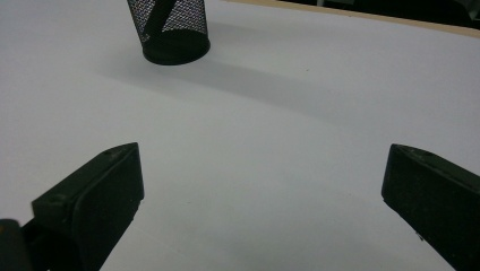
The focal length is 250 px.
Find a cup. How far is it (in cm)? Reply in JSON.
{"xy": [170, 29], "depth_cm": 25.4}
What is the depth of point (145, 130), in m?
0.21
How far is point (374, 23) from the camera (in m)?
0.34
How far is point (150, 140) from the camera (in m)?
0.20
